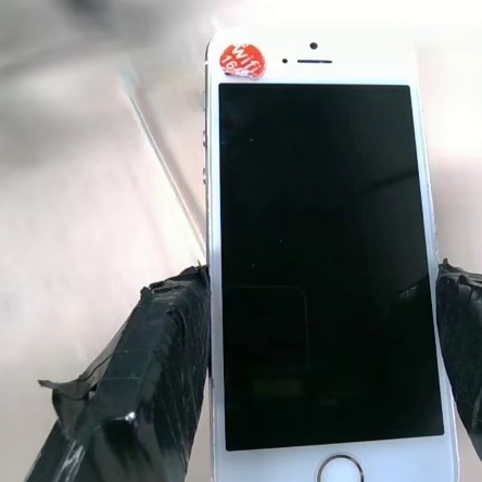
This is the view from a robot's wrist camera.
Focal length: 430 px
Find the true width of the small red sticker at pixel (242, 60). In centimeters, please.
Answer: Around 1.2 centimeters across.
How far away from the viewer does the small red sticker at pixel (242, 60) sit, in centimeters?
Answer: I'd estimate 11.2 centimeters.
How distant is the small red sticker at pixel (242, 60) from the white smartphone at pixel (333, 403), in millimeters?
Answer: approx 88 millimeters
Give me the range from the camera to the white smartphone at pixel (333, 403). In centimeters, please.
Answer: I'd say 9.4 centimeters.
